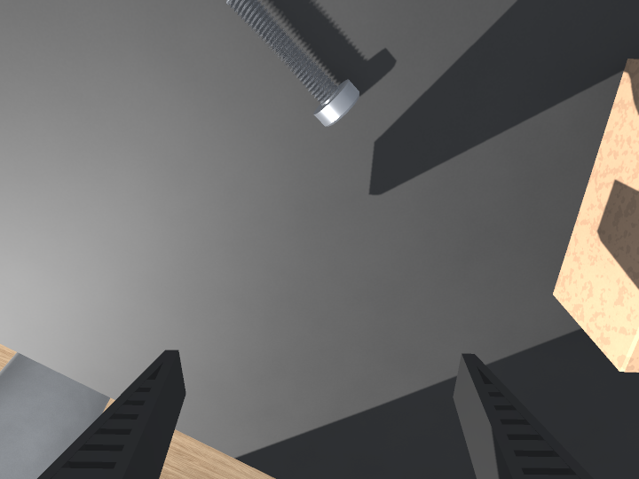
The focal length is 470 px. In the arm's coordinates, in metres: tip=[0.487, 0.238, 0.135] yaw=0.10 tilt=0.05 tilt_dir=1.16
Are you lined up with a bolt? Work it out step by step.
Bolt: pixel (309, 73)
Going straight down, the gripper lands at: (317, 269)
Gap right in the image ≈ -0.003 m
Gap up in the image ≈ 0.074 m
Image right, in the arm's axes = (cos(yaw), sin(yaw)) = (cos(0.10), sin(0.10)) = (0.995, 0.100)
Image up, in the arm's axes = (-sin(yaw), cos(yaw)) = (-0.100, 0.995)
Move = gap right × image right + gap up × image up = -0.003 × (0.995, 0.100) + 0.074 × (-0.100, 0.995) = (-0.010, 0.073) m
Goal = tip + move = (0.487, 0.238) + (-0.010, 0.073) = (0.477, 0.311) m
Length of the move = √((-0.010)² + 0.073²) = 0.074 m
Lined up (within 0.02 m)? 0.074 ≥ 0.02, so no
